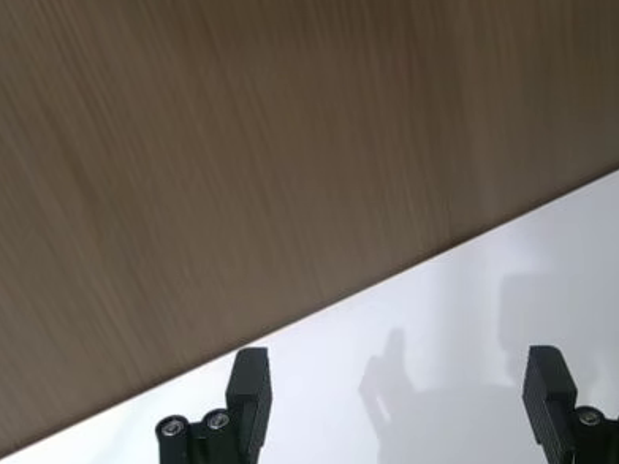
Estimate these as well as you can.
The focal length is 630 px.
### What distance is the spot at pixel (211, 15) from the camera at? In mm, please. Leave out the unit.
336

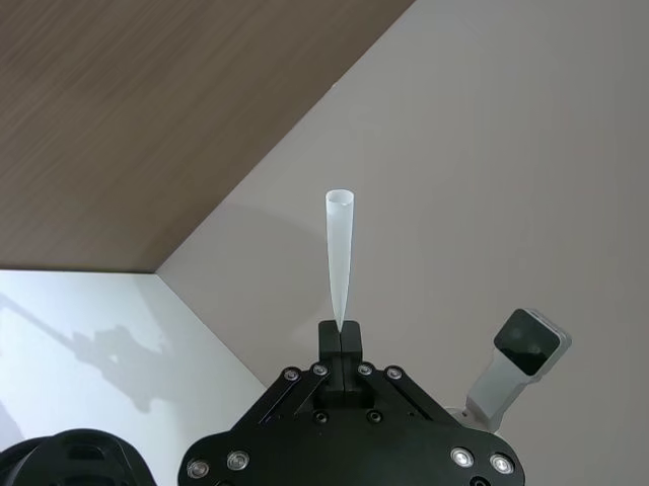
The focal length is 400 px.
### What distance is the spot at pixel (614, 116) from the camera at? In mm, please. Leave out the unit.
609

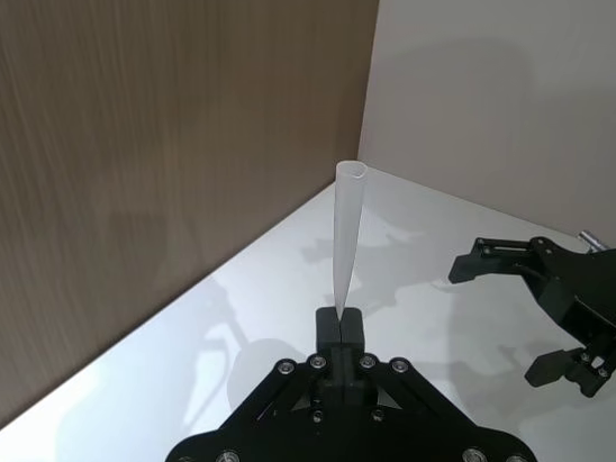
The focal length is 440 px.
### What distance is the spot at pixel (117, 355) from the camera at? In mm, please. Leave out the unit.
456

